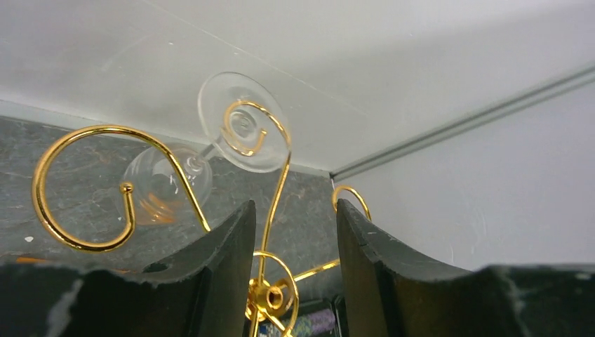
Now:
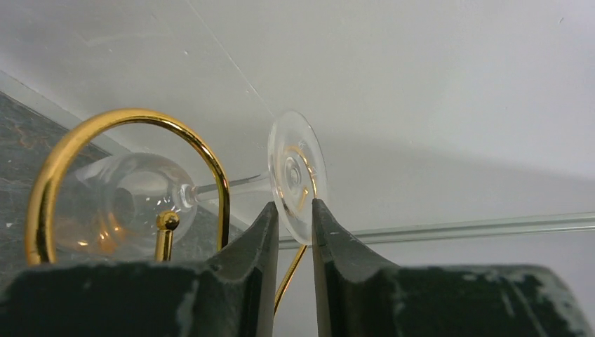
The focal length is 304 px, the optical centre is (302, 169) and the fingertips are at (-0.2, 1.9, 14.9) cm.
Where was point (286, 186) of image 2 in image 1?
[237, 137]
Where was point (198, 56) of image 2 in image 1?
[181, 42]
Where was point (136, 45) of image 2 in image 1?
[134, 55]
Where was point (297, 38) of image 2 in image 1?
out of view
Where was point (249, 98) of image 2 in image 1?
[240, 58]
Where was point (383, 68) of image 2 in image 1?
out of view
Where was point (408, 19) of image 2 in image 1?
out of view
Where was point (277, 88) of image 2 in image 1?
[257, 40]
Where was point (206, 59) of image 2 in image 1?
[188, 41]
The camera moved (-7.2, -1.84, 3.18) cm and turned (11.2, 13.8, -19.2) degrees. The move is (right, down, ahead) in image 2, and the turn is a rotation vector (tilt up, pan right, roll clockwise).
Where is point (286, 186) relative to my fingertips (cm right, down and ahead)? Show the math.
Same point in image 1: (237, 137)
Lens distortion: small
Without the rotation = (237, 137) rotated by (-11.2, -13.8, 19.2) degrees = (162, 162)
Shift in x = 162 - 286 = -124 px
Pixels from centre = 162 - 302 = -140 px
Depth = (focal length * move right - pixels from centre * move ahead) / shift = (304 * (-7.2) - (-140) * 3.18) / (-124) = (-2188.8 - (-445.2)) / (-124) = -1743.6 / (-124) = 14.1 cm
Right of the camera = (x - centre x) * depth / focal length = (286 - 302) * 14.1 / 304 = -0.7 cm
Down from the camera = (y - centre y) * depth / focal length = (186 - 169) * 14.1 / 304 = 0.8 cm
From the fingertips = (right, down, depth) - fingertips = (-0.7, 0.8, 14.1) - (-0.2, 1.9, 14.9) = (-0.5, -1.1, -0.8) cm
Is that point where the fingertips would close? maybe
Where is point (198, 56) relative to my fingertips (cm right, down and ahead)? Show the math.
Same point in image 1: (181, 42)
Lens distortion: small
Without the rotation = (181, 42) rotated by (-11.2, -13.8, 19.2) degrees = (144, 51)
Shift in x = 144 - 198 = -54 px
Pixels from centre = 144 - 302 = -158 px
Depth = (focal length * move right - pixels from centre * move ahead) / shift = (304 * (-7.2) - (-158) * 3.18) / (-54) = (-2188.8 - (-502.44)) / (-54) = -1686.36 / (-54) = 31.2 cm
Right of the camera = (x - centre x) * depth / focal length = (198 - 302) * 31.2 / 304 = -10.7 cm
Down from the camera = (y - centre y) * depth / focal length = (56 - 169) * 31.2 / 304 = -11.6 cm
From the fingertips = (right, down, depth) - fingertips = (-10.7, -11.6, 31.2) - (-0.2, 1.9, 14.9) = (-10.5, -13.5, 16.3) cm
Is that point where the fingertips would close? no
